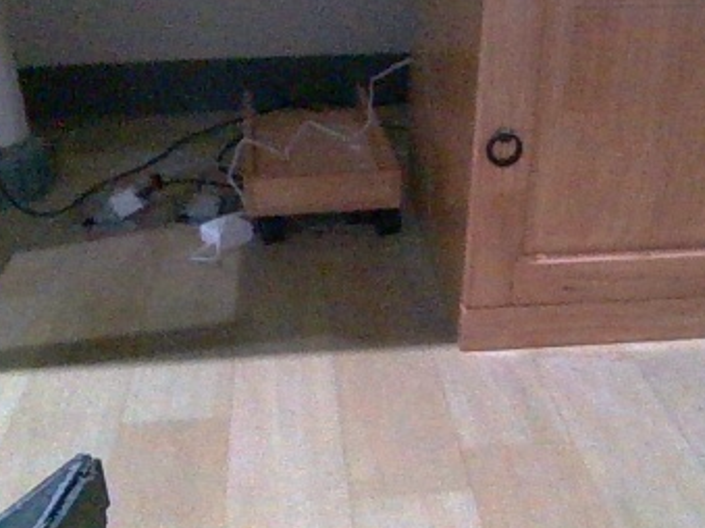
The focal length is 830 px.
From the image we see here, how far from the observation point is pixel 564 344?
41.48 inches

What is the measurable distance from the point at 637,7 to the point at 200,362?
26.36 inches

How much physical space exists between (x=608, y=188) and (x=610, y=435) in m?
0.28

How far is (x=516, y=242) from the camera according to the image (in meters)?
0.98

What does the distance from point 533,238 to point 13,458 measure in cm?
64.4

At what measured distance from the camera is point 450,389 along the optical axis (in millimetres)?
1010

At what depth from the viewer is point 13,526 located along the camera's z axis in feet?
0.28

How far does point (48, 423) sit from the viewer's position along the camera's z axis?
0.97 metres

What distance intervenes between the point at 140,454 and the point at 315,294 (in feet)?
1.29

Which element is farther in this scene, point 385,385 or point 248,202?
point 248,202

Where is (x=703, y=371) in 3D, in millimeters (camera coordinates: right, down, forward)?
(439, 134, 1019)

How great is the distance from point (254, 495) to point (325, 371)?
0.754 ft

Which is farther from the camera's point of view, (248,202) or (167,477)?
(248,202)

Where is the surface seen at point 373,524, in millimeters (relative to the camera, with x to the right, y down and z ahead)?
(21, 262, 819)

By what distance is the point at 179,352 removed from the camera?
3.616 feet

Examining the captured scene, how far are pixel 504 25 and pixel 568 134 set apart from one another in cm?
14.2

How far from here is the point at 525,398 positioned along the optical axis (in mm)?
987

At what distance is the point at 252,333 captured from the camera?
1138 mm

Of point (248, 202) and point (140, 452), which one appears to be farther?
point (248, 202)

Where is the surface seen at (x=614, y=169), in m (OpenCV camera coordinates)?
(0.300, -0.108, 0.948)

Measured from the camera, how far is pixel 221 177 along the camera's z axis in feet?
5.38
